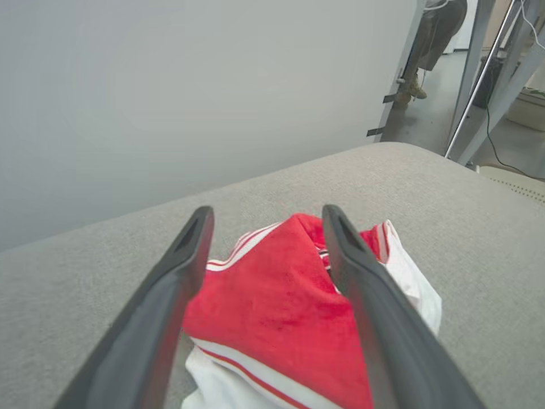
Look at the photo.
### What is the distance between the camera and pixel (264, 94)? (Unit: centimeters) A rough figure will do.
54 centimeters or so.

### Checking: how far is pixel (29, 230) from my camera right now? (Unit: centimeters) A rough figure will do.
It's 49 centimeters away.

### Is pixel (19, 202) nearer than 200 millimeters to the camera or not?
No

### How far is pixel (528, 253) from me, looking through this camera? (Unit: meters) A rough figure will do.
The camera is 0.36 meters from pixel (528, 253).

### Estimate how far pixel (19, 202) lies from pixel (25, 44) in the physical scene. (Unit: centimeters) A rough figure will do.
~27 centimeters

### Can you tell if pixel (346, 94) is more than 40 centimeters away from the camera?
Yes

